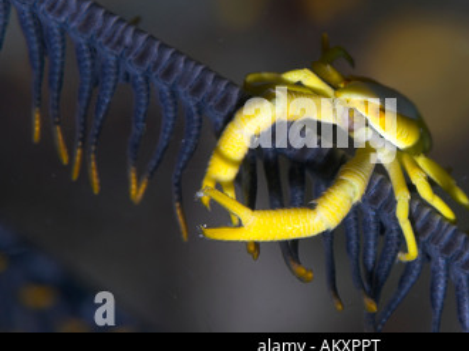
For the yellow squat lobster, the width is 0.7 inches.
